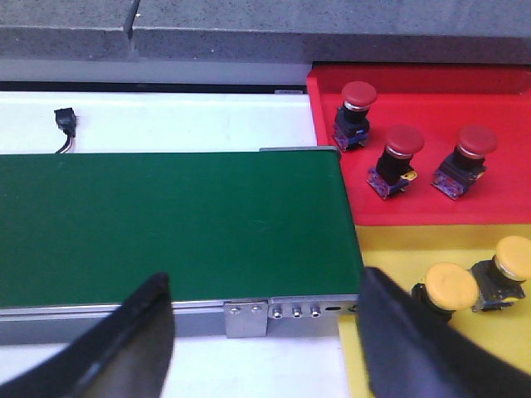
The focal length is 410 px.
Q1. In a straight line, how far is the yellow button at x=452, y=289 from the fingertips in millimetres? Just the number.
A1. 229

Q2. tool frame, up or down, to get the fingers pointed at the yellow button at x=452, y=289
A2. down

